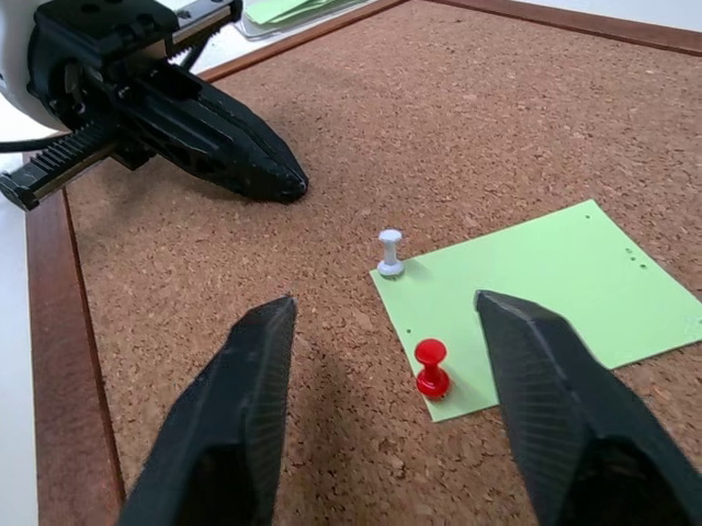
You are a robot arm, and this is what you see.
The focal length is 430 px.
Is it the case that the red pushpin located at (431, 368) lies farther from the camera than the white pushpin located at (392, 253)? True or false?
False

